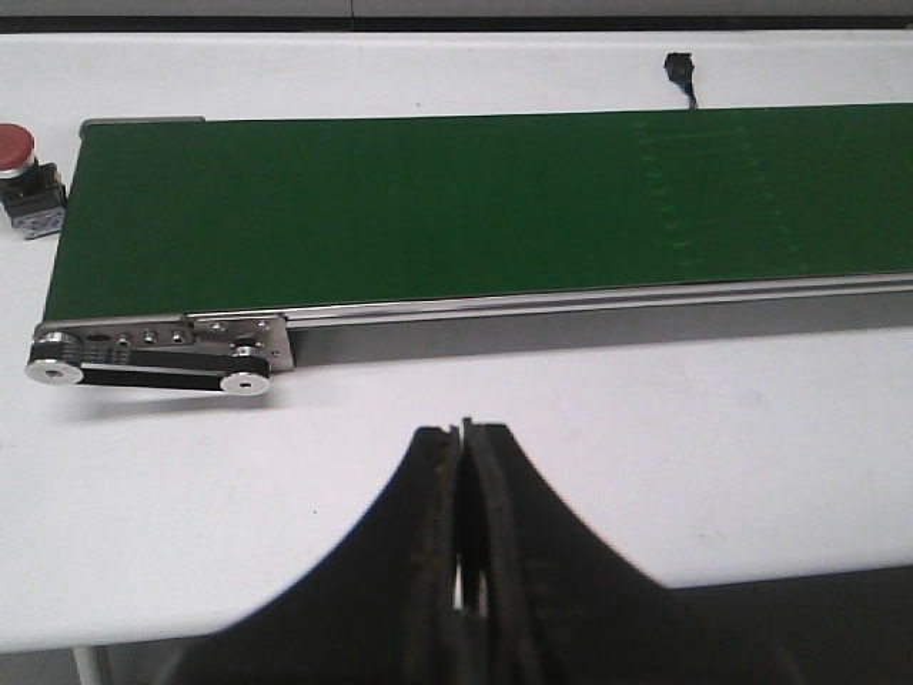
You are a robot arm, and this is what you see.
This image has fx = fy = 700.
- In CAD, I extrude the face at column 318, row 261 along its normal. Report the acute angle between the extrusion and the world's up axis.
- 1°
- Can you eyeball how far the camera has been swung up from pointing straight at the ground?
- 29°
